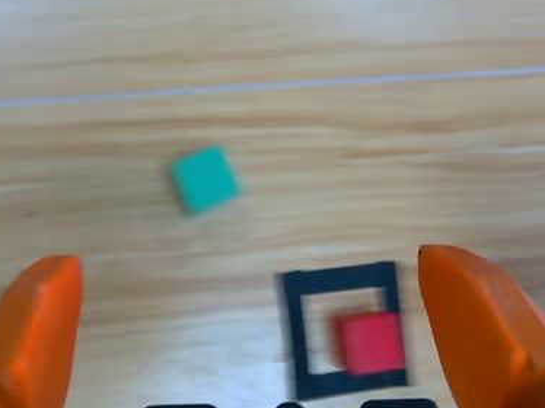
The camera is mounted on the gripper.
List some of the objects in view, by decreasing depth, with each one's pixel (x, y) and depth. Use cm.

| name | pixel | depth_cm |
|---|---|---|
| black square frame | [293, 286] | 46.0 |
| red cube | [369, 343] | 42.3 |
| green cube | [204, 181] | 41.8 |

